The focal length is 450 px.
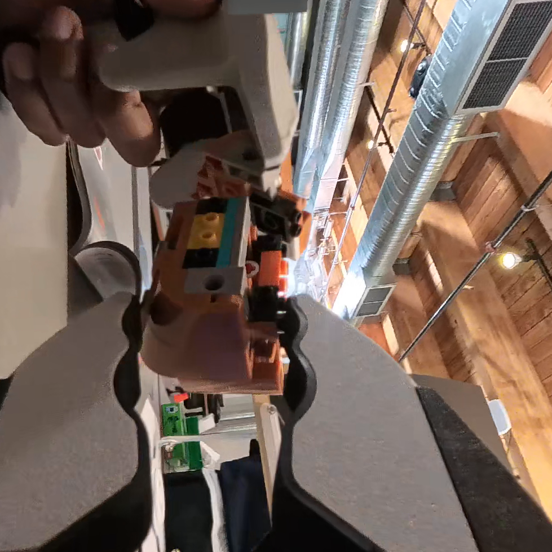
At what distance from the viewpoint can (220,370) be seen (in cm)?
12.9

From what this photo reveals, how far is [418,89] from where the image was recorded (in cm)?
391.5

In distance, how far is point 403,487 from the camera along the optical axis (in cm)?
7.2

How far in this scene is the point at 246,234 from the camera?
5.39 inches

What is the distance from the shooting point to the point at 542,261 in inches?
141.64

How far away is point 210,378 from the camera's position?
0.430 ft

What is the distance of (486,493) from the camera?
7.4 centimetres

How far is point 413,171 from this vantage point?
3743 mm

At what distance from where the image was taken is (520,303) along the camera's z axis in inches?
154.45
